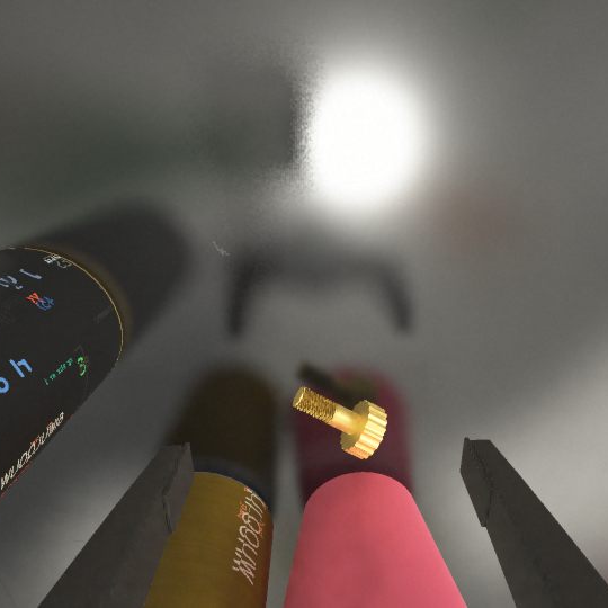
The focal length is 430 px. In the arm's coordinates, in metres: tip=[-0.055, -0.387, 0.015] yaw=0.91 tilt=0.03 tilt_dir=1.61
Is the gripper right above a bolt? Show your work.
Bolt: pixel (355, 425)
Going straight down, the gripper lands at: (323, 374)
Error right in the picture ≈ 0.013 m
Error up in the picture ≈ -0.017 m
Picture right, in the arm's axes = (cos(yaw), sin(yaw)) = (cos(0.91), sin(0.91)) = (0.614, 0.790)
Picture up, in the arm's axes = (-sin(yaw), cos(yaw)) = (-0.790, 0.614)
Move = error right × picture right + error up × picture up = 0.013 × (0.614, 0.790) + (-0.017) × (-0.790, 0.614) = (0.021, 0.000) m
New position = tip + move = (-0.055, -0.387) + (0.021, 0.000) = (-0.034, -0.387) m
Length of the move = √(0.021² + 0.000²) = 0.021 m
Lined up (within 0.02 m)? 0.021 ≥ 0.02, so no
